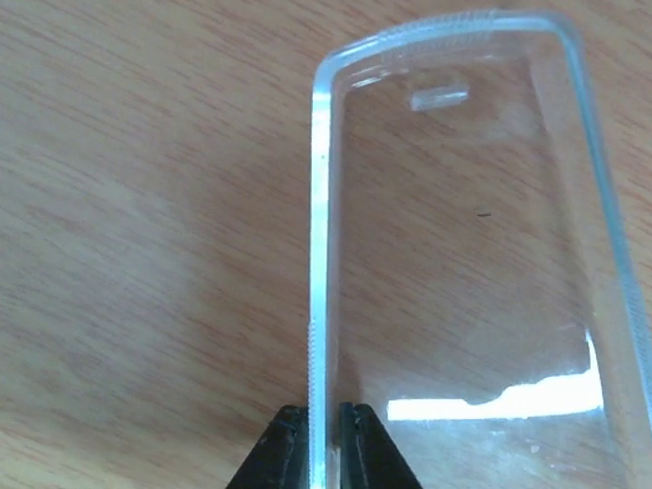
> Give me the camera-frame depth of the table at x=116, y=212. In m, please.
0.088 metres
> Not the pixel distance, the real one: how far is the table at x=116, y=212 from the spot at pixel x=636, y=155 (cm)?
9.5 centimetres
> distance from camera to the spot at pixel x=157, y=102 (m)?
0.084 metres
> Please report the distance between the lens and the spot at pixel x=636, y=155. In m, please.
0.089 metres
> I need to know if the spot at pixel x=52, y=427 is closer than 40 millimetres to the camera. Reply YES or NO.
NO
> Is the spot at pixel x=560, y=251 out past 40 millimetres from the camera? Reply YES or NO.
YES
